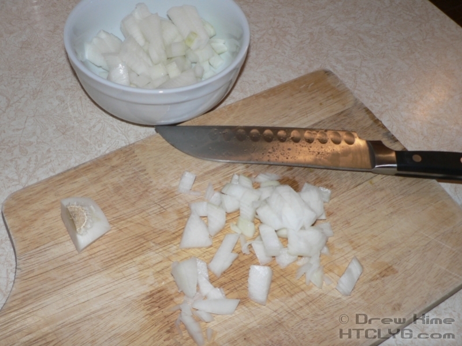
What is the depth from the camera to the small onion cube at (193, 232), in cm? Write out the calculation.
Edges: (195, 212), (195, 248)
Physical span across the line of sight ≈ 2.7 cm
Span in the image = 248 − 212 = 36 px
Focal length ≈ 520 px
Depth = focal length × physical span ÷ span in the image = 520 × 2.7 ÷ 36 = 39.0 cm
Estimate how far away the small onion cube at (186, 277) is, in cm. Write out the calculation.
Edges: (186, 259), (190, 297)
Physical span across the line of sight ≈ 2.8 cm
Span in the image = √((190 − 186)² + (297 − 259)²) = 38 px
Depth = focal length × physical span ÷ span in the image = 520 × 2.8 ÷ 38 = 38.3 cm
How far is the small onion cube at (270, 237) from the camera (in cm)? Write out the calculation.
Edges: (265, 224), (275, 256)
Physical span across the line of sight ≈ 2.6 cm
Span in the image = √((275 − 265)² + (256 − 224)²) = 34 px
Depth = focal length × physical span ÷ span in the image = 520 × 2.6 ÷ 34 = 39.8 cm
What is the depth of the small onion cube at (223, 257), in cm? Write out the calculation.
Edges: (238, 233), (214, 274)
Physical span across the line of sight ≈ 3.6 cm
Span in the image = √((238 − 214)² + (274 − 233)²) = 48 px
Depth = focal length × physical span ÷ span in the image = 520 × 3.6 ÷ 48 = 39.0 cm
